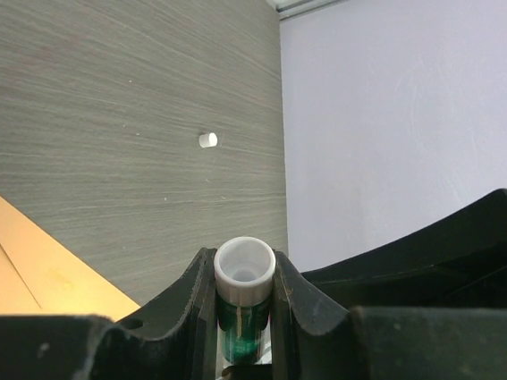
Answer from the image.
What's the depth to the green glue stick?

4.7 inches

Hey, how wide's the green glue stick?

0.7 inches

